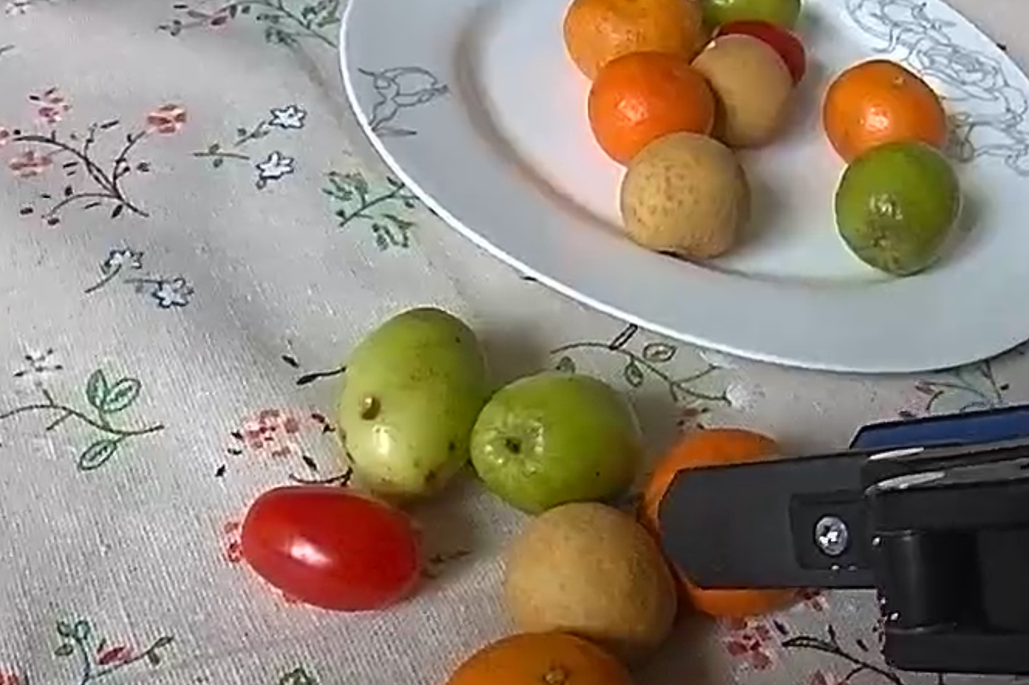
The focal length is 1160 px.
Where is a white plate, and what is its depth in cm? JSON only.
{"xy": [461, 82], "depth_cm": 27.5}
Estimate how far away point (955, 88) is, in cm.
29.8
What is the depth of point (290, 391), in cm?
22.4
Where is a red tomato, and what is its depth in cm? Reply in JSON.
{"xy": [333, 549], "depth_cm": 19.0}
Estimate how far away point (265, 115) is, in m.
0.274
